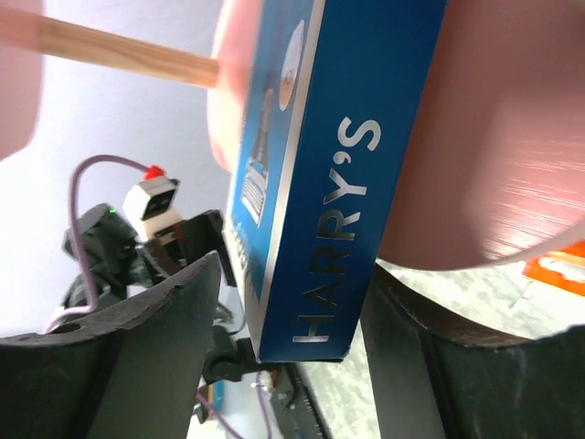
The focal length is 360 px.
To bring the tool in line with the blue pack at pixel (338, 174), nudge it right.
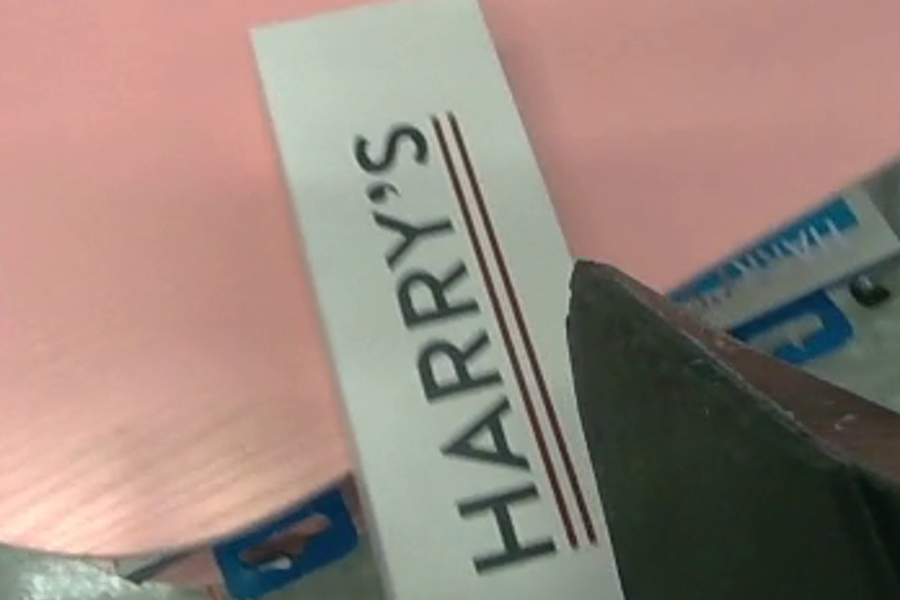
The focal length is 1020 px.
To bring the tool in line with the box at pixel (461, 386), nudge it right.
